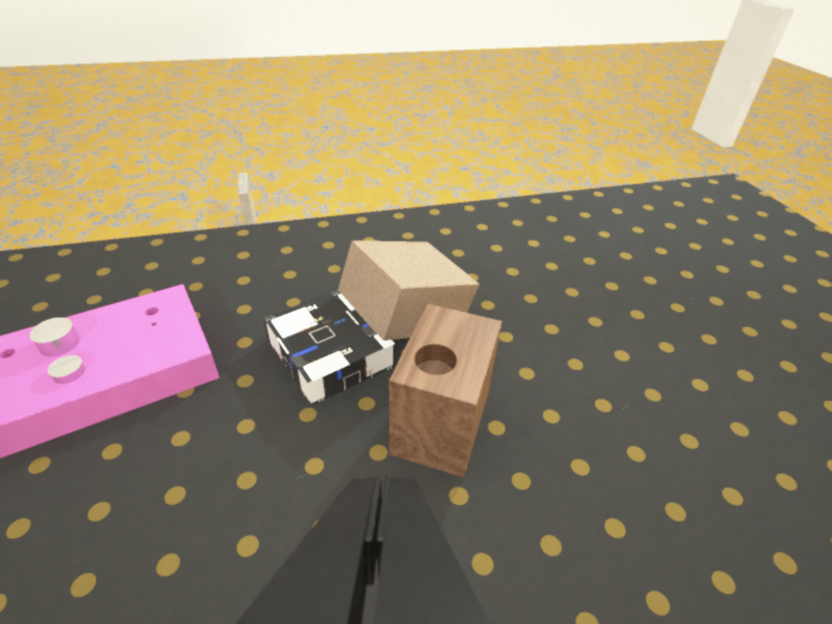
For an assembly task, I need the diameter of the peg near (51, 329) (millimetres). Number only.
28

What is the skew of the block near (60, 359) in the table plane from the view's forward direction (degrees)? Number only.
57

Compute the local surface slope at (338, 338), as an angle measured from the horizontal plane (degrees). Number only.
0

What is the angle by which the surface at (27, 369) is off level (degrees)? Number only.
0

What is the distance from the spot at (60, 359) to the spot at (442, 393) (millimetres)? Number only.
282

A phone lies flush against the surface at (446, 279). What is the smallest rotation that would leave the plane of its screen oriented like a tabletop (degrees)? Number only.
20

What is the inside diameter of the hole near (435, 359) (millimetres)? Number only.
27

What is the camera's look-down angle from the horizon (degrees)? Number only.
41

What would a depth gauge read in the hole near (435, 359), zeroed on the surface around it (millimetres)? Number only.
15

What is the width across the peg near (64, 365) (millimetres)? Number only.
21

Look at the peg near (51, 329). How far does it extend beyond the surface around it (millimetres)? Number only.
15

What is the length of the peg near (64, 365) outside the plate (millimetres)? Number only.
7

